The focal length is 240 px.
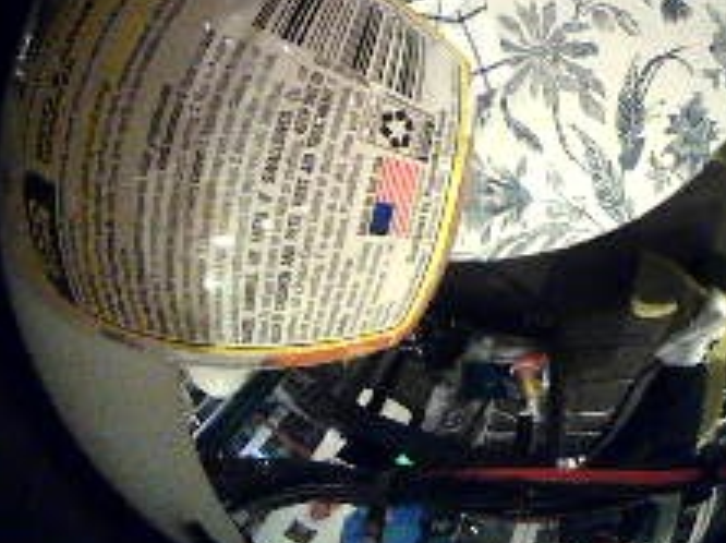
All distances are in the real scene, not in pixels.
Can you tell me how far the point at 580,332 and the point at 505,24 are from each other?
5.449 ft

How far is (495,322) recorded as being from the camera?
1.368m

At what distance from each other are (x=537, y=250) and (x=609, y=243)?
1046 millimetres

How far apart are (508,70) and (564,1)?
3.36 inches

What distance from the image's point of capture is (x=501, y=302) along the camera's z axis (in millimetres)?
1253

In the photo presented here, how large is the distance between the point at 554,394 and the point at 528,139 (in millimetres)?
1098

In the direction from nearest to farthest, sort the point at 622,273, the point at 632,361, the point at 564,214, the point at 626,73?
the point at 626,73 → the point at 564,214 → the point at 622,273 → the point at 632,361

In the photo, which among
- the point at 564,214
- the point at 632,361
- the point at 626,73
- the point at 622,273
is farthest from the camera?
the point at 632,361

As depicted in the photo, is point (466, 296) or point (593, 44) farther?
point (466, 296)

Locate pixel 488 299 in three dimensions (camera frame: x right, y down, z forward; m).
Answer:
(0.673, 0.188, 1.278)

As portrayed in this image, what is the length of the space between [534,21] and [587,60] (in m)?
0.059

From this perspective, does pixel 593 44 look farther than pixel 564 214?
No

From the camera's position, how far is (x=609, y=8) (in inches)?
1.75

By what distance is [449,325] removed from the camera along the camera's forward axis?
1.187 meters

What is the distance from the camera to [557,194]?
177 millimetres

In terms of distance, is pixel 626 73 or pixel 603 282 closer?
pixel 626 73

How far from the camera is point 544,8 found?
8.0cm

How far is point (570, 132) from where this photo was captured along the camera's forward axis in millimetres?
136

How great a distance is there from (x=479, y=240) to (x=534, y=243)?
0.063 metres

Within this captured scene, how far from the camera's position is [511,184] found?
197 mm

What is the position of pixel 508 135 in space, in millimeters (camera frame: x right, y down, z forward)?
(129, -118, 171)

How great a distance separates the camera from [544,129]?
0.148 metres

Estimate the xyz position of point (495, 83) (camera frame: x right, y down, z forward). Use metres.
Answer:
(0.106, -0.156, 0.144)
